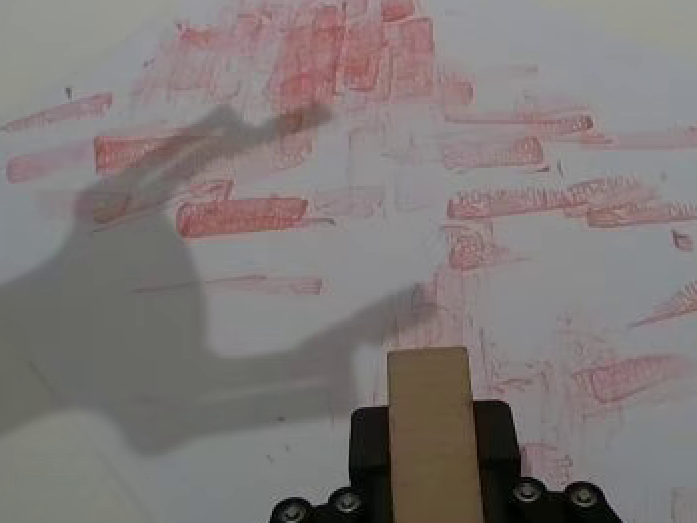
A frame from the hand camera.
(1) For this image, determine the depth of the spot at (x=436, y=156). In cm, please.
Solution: Roughly 22.7 cm.
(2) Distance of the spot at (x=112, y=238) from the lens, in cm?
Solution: It's 23.8 cm away.
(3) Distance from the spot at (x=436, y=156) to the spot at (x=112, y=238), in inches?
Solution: Just about 3.9 in.
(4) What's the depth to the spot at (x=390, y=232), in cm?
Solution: Around 21.6 cm.
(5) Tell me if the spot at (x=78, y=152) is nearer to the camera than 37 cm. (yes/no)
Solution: yes
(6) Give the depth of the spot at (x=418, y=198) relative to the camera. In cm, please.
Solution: It's roughly 22.0 cm from the lens.
